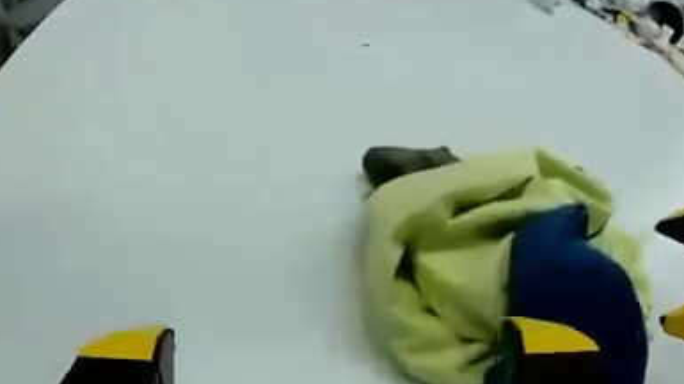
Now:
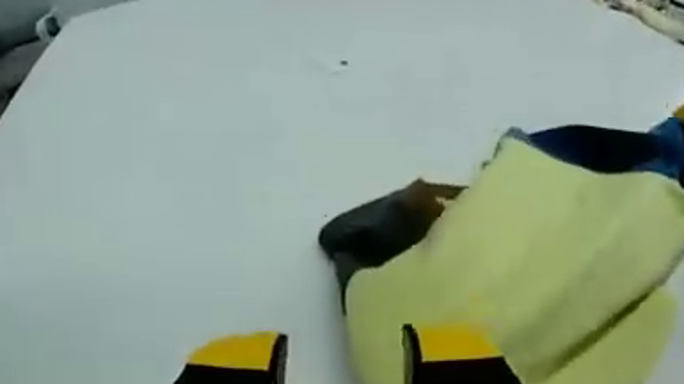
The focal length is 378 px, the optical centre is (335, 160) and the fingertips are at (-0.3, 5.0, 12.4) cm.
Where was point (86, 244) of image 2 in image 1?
[75, 179]
